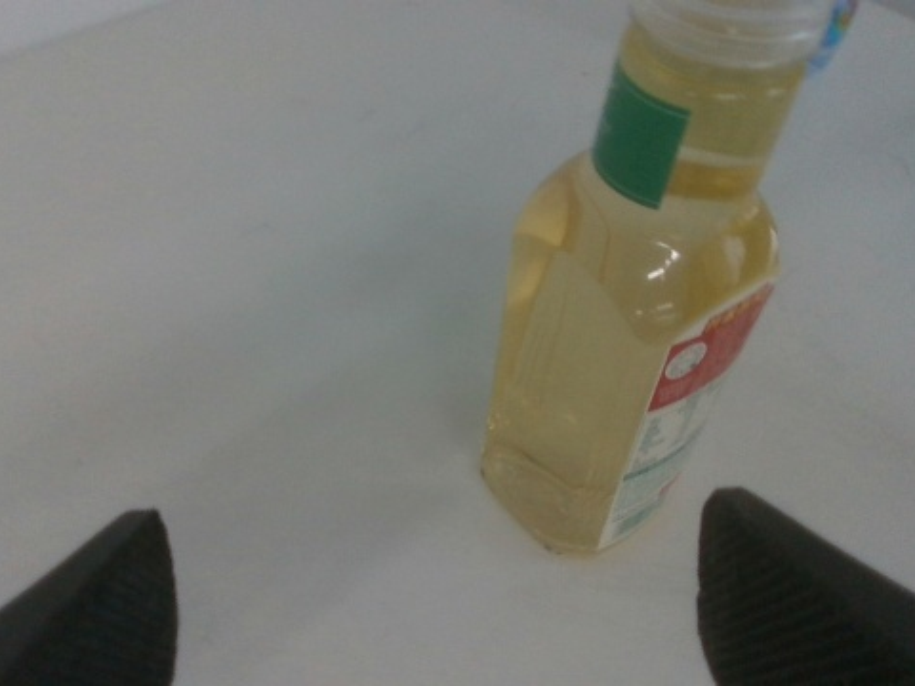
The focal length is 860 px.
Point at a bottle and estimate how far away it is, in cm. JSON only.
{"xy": [647, 258], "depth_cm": 21.0}
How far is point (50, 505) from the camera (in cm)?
30.8
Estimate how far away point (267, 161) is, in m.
0.45
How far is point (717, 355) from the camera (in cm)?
22.8
